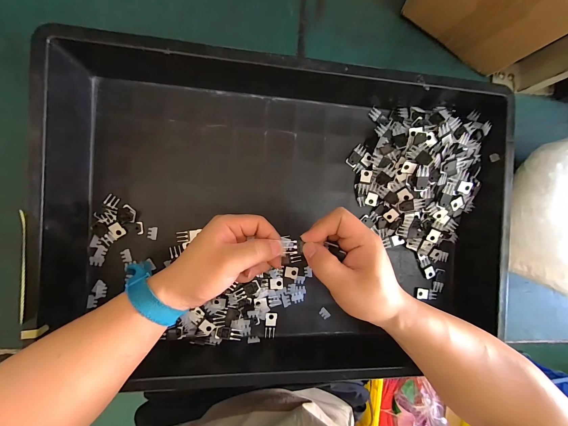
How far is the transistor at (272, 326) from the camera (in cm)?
34.8
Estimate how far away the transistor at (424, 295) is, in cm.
37.9
